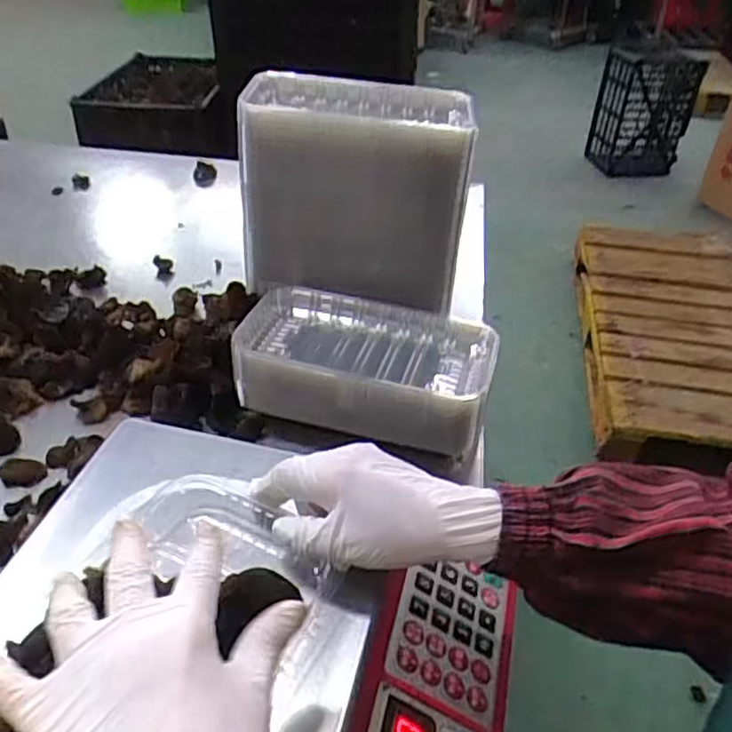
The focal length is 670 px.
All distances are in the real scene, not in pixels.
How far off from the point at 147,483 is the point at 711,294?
2.31 m

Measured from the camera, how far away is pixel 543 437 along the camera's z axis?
1.93 meters

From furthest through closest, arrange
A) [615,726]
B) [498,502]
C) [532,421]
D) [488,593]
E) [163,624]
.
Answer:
[532,421]
[615,726]
[488,593]
[498,502]
[163,624]

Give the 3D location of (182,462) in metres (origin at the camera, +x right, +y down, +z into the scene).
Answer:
(-0.126, 0.066, 0.463)

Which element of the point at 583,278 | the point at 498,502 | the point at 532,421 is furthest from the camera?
the point at 583,278

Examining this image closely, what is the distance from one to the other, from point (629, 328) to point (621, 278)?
28.6 cm

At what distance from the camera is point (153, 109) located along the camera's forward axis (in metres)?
2.09

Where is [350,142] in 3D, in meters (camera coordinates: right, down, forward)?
(-0.014, -0.207, 0.624)

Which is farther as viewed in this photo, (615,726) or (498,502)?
(615,726)

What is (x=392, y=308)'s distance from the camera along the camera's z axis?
69.4cm

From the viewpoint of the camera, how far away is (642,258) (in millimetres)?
2436

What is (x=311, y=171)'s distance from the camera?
2.091 feet

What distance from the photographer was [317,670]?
0.35 metres

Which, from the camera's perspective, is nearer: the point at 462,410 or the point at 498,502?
the point at 498,502

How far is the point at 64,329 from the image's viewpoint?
0.74 meters

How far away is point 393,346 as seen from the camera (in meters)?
0.68

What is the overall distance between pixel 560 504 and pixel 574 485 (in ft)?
0.05

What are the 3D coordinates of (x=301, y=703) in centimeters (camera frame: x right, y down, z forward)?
(-3.2, 16.9, 33.8)

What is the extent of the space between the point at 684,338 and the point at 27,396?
1.93 meters

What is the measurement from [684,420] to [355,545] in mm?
1607

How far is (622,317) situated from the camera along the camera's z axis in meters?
2.15

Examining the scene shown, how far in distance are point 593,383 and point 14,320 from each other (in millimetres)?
1655

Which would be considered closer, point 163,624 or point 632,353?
point 163,624
